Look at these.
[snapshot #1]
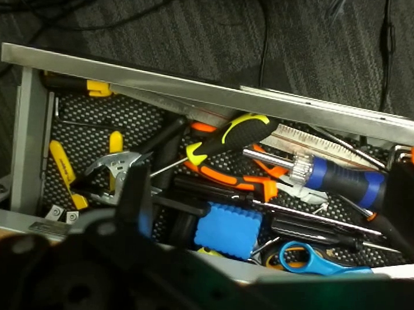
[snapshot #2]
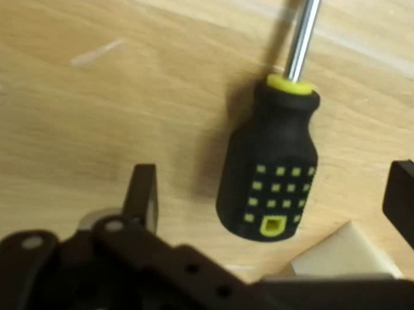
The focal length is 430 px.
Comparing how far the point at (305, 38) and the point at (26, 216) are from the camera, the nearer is the point at (305, 38).
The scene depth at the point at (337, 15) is 6.3 inches.
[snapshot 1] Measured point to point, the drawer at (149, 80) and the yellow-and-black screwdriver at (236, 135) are 3.8 inches apart.
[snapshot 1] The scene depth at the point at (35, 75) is 16.9 inches.
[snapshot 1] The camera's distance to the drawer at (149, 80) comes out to 15.9 inches.
